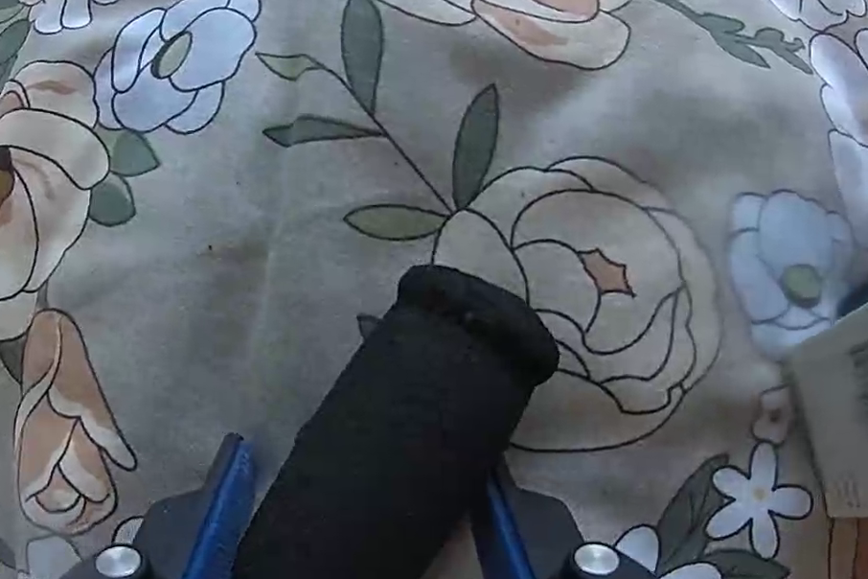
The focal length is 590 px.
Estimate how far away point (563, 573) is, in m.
0.08
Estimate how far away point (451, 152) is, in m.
0.12
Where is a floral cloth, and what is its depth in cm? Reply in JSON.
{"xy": [262, 129], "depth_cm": 13.0}
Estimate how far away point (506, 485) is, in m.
0.10
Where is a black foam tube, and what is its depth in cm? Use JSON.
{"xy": [405, 427], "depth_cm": 9.2}
